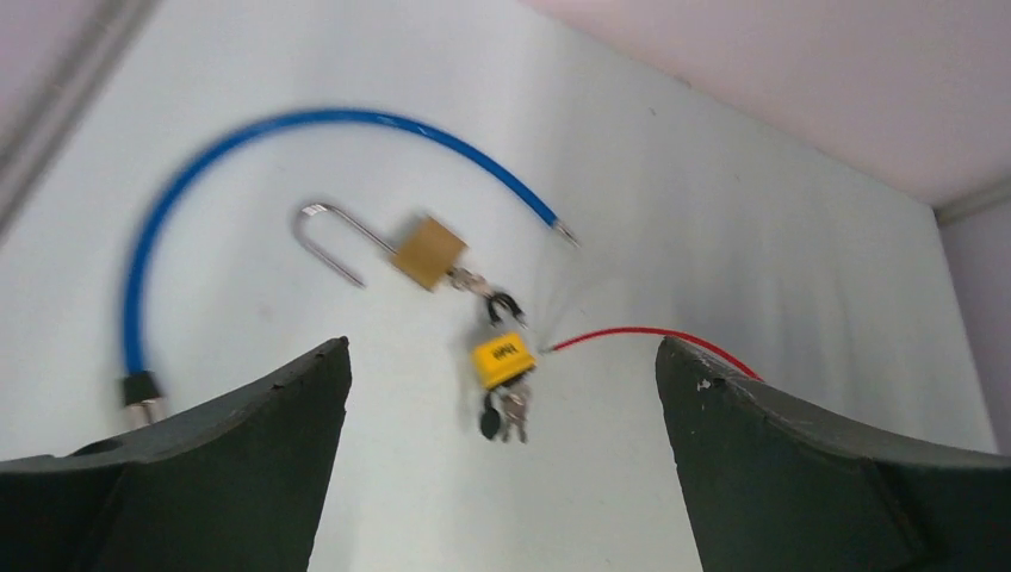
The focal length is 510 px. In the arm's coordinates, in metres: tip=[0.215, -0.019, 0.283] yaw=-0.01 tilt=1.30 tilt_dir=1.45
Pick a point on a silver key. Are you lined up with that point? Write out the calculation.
Silver key: at (518, 398)
Going straight down, the gripper lands at: (374, 449)
Gap right in the image ≈ 0.115 m
Gap up in the image ≈ 0.044 m
Image right, in the arm's axes = (cos(yaw), sin(yaw)) = (cos(-0.01), sin(-0.01)) = (1.000, -0.010)
Image up, in the arm's axes = (-sin(yaw), cos(yaw)) = (0.010, 1.000)
Move = gap right * image right + gap up * image up = 0.115 * (1.000, -0.010) + 0.044 * (0.010, 1.000) = (0.115, 0.043) m
Target = tip + move = (0.215, -0.019) + (0.115, 0.043) = (0.330, 0.024) m
Distance to move = sqrt(0.115^2 + 0.043^2) = 0.123 m
Lined up (within 0.02 m)? 0.123 >= 0.02, so no
